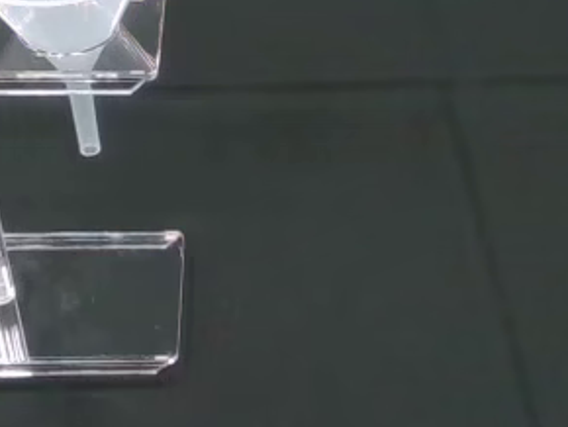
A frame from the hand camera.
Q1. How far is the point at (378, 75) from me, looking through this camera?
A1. Approximately 80.2 cm.

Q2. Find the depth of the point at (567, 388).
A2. It's roughly 61.8 cm from the lens.

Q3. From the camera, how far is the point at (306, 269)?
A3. The point at (306, 269) sits about 67.4 cm away.

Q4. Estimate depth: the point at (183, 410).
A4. About 60.4 cm from the camera.

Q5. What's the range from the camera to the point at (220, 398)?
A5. The camera is 60.9 cm from the point at (220, 398).

